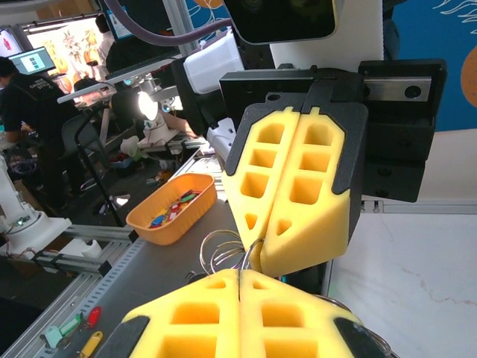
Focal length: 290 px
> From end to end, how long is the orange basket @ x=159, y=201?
24.8 cm
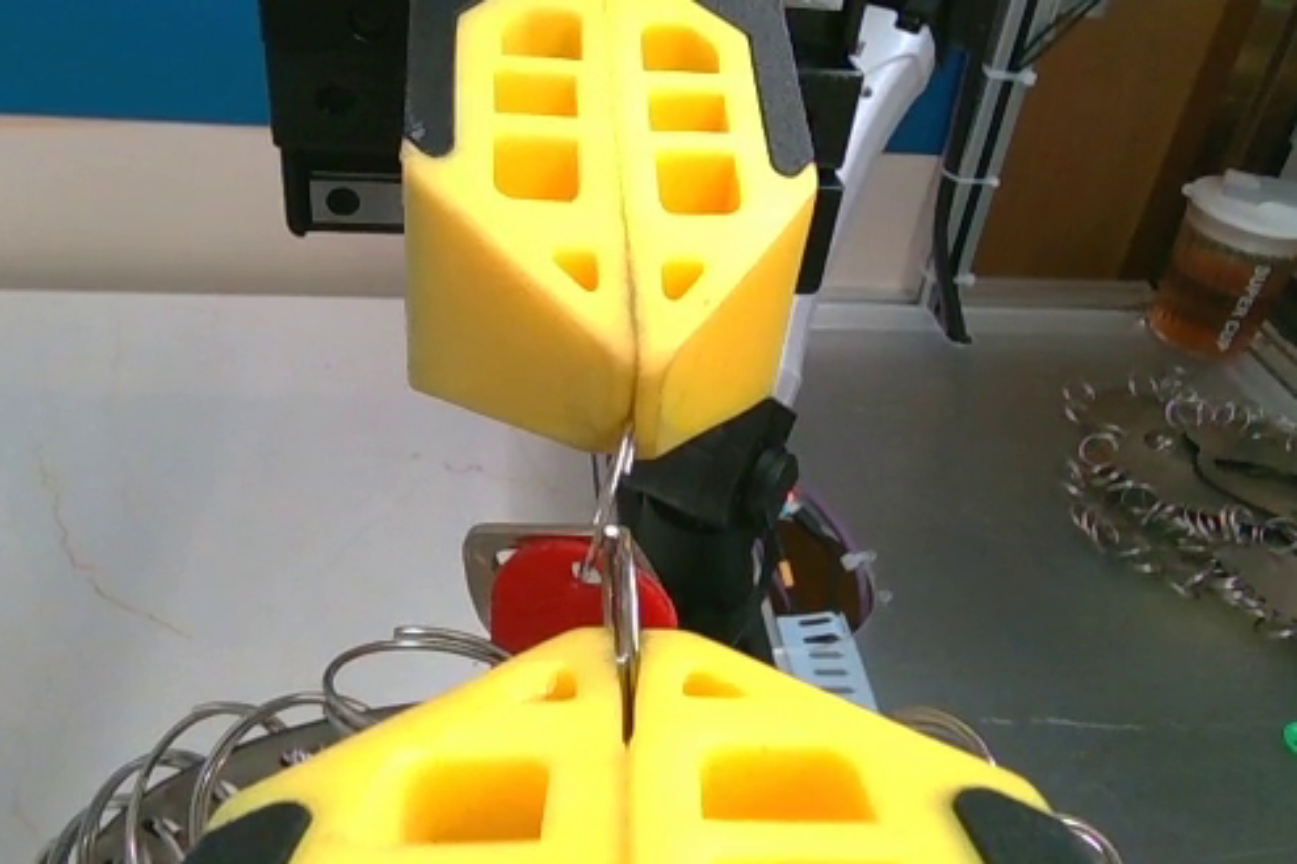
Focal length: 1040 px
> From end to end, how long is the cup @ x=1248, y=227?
14.4 cm
